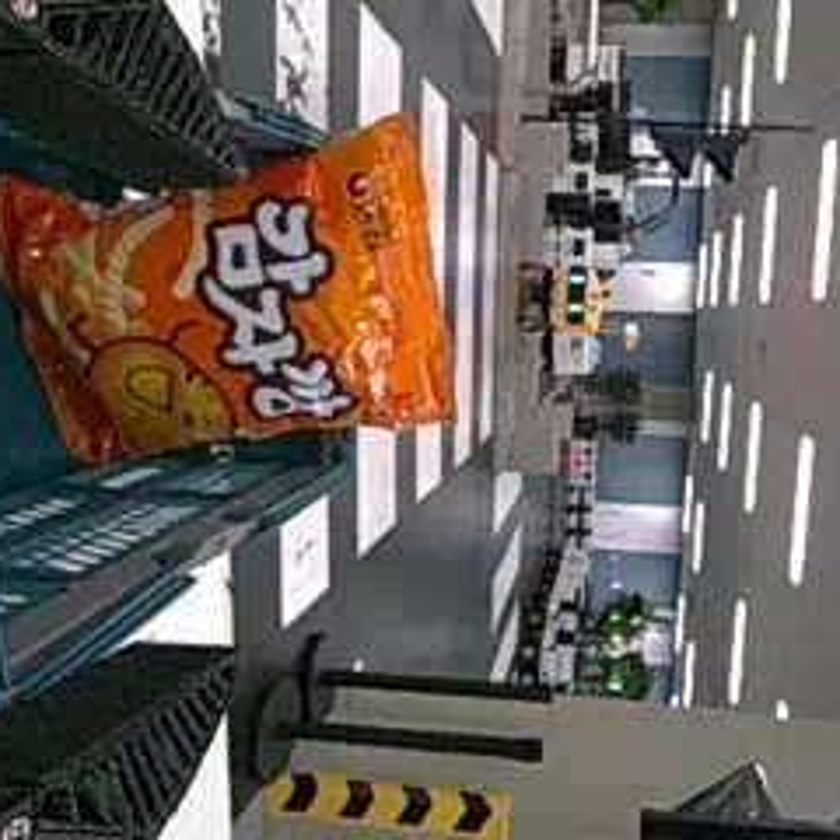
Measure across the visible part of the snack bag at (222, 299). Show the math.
Real size ≈ 21.7 cm
Endpoints: (21, 329), (430, 268)
Apparent size = √((430 − 21)² + (329 − 268)²) = 414 px
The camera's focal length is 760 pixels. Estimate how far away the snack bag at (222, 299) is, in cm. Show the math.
Depth = focal length × real size ÷ apparent size = 760 × 21.7 ÷ 414 = 39.8 cm
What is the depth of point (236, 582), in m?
2.185
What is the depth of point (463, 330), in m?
5.108
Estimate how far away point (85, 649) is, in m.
0.238
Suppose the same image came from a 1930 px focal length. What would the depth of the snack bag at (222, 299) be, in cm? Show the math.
Depth = focal length × real size ÷ apparent size = 1930 × 21.7 ÷ 414 = 101.2 cm
